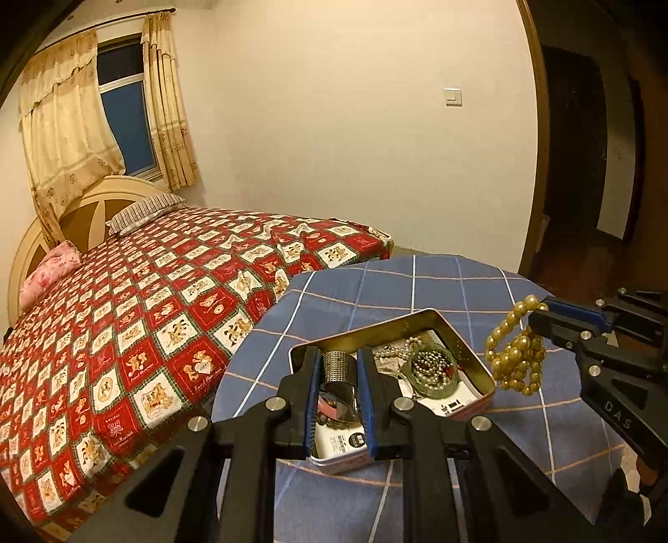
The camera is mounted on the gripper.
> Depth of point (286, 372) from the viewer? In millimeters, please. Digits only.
320
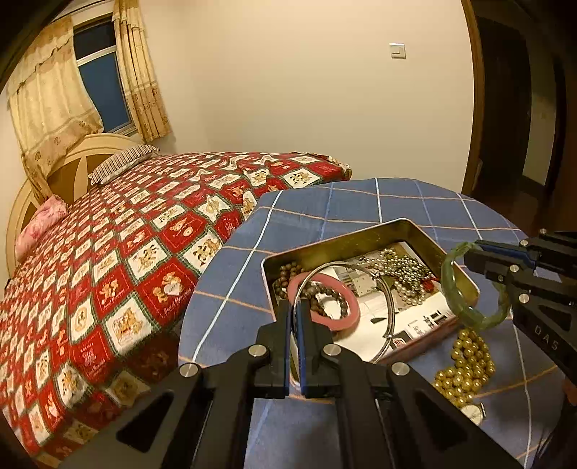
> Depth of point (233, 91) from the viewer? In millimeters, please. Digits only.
1556
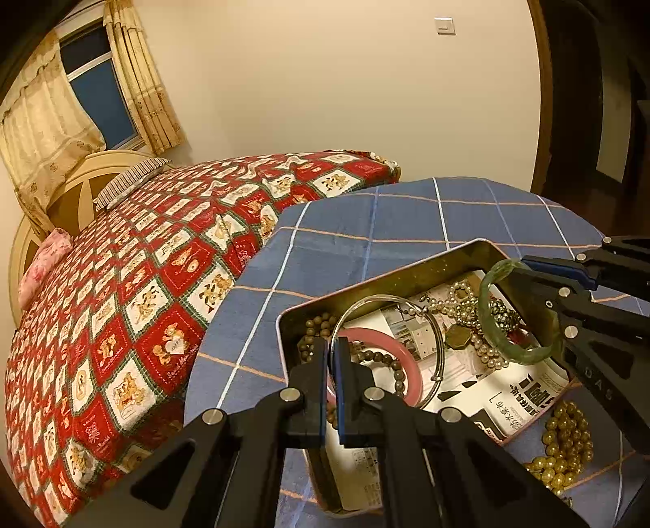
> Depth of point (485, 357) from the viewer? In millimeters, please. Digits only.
163
